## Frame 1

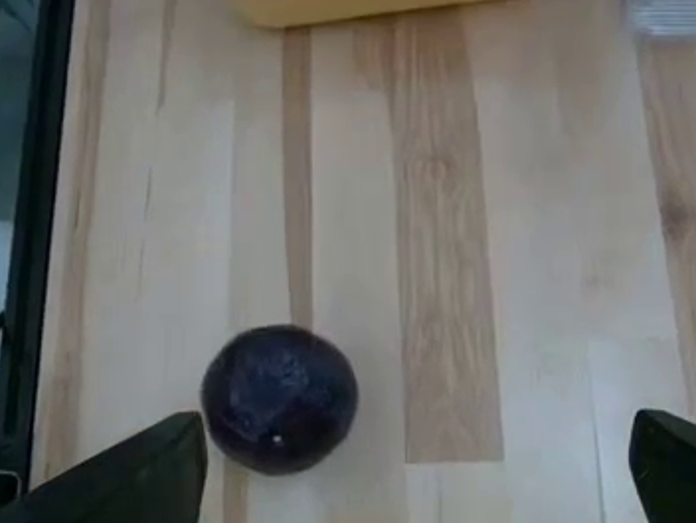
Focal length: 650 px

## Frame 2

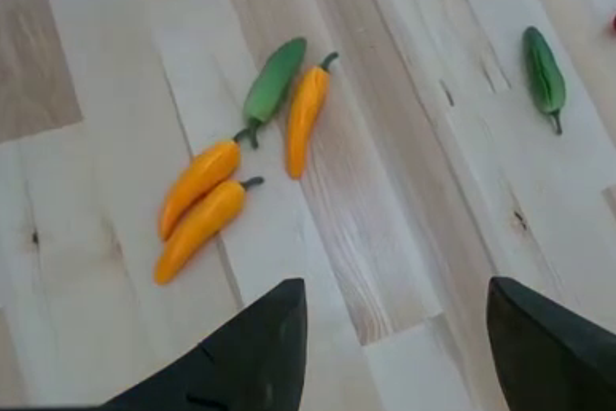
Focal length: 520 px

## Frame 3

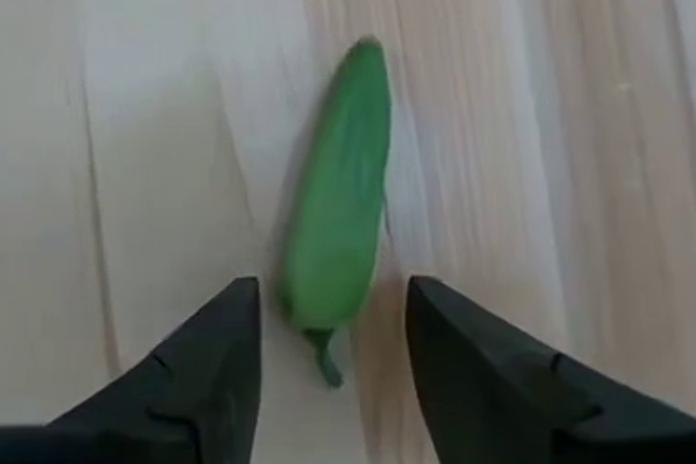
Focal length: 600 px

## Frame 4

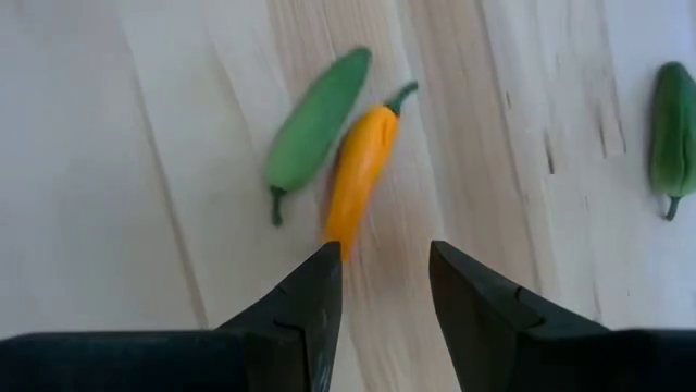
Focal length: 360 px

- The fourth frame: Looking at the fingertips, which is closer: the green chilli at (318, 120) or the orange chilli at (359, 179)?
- The orange chilli.
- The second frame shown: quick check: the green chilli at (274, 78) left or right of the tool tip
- Left.
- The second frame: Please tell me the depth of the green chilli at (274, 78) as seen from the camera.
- Around 10 inches.
